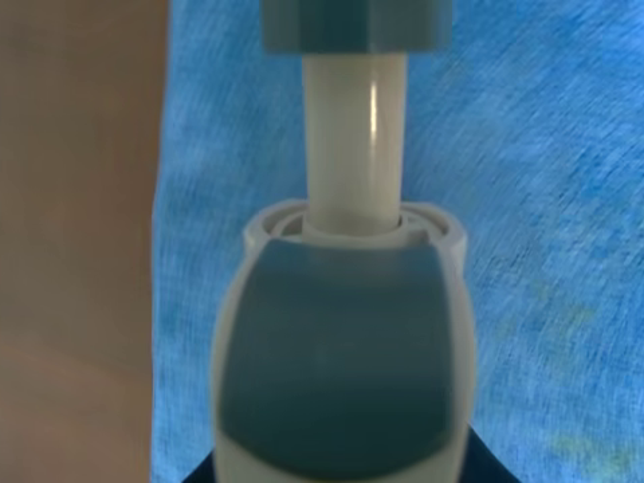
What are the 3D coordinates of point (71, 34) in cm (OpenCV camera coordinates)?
(-11.1, -9.2, 19.6)

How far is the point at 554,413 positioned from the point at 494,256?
7.8 cm

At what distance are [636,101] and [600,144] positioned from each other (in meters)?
0.018

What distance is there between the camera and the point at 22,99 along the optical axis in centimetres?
21.1

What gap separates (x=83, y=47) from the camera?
19.6cm

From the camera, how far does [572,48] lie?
0.148m

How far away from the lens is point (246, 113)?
7.20 inches

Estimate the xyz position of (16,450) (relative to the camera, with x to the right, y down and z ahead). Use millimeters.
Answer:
(-195, 134, 282)

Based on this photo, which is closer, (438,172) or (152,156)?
(438,172)

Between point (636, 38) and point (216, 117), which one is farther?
point (216, 117)

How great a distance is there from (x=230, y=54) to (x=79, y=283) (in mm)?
145

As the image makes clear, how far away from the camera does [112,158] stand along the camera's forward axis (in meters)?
0.208

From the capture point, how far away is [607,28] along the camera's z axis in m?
0.144

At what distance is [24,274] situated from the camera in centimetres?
24.0

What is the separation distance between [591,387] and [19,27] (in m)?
0.299

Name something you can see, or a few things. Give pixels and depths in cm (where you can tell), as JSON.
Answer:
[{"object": "pipette", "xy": [344, 362]}, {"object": "blue cloth", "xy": [586, 201], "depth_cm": 16.0}]

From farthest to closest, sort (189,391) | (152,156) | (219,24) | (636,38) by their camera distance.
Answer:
(189,391)
(152,156)
(219,24)
(636,38)

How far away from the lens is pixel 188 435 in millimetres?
240
